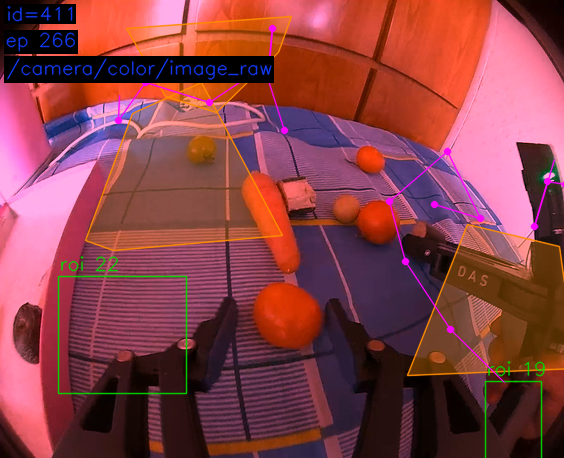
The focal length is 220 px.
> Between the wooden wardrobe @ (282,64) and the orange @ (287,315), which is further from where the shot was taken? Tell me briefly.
The wooden wardrobe, it's more distant.
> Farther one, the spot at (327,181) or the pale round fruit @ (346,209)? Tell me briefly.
The spot at (327,181) is farther.
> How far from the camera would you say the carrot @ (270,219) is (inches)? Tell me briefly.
It's about 6.1 in away.
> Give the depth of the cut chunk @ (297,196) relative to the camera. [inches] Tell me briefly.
The depth is 6.8 in.
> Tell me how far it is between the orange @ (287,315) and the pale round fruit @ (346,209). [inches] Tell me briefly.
Roughly 4.6 in in a straight line.
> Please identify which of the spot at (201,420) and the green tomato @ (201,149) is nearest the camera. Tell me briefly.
The spot at (201,420), it seems.
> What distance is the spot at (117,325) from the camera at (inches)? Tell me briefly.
Depth: 3.9 in.
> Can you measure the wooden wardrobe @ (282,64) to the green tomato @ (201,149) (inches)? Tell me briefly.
Around 11.2 in.
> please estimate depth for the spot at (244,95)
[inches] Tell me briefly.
I'd estimate 13.8 in.
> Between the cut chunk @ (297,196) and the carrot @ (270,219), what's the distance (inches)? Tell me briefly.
~1.3 in
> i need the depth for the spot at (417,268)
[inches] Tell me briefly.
The spot at (417,268) sits about 6.7 in away.
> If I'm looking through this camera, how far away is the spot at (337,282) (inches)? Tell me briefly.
Maybe 5.9 in.
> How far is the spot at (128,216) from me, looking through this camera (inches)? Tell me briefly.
Depth: 6.0 in.
